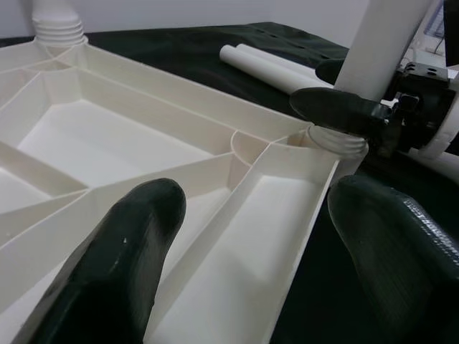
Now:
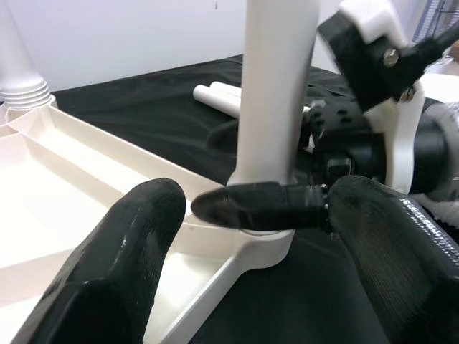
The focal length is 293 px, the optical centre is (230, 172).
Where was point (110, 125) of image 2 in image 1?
hidden
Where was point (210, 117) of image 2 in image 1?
[237, 77]
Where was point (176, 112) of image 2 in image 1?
[203, 69]
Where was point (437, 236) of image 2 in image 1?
on the gripper
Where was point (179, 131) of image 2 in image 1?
hidden
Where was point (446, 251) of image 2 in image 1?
on the gripper
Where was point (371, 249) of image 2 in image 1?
on the gripper
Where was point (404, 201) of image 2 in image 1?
on the gripper
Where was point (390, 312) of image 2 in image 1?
on the gripper
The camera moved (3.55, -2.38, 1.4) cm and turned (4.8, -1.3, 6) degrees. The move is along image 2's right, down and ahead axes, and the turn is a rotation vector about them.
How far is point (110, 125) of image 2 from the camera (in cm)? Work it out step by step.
In image 1: hidden, so can't triangulate
Depth ≈ 37.5 cm
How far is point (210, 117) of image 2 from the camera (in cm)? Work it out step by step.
In image 1: (237, 77)
Lens distortion: small
Without the rotation = (237, 77) rotated by (-4.8, 1.3, -6) degrees = (235, 103)
Disparity in x = 235 − 210 = 25 px
Pixels from centre = 235 − 230 = 5 px
Depth = (focal length × move right − pixels from centre × move ahead) ÷ disparity = (293 × 3.55 − 5 × 1.4) ÷ 25 = (1040.15 − 7) ÷ 25 = 1033.15 ÷ 25 = 41.3 cm
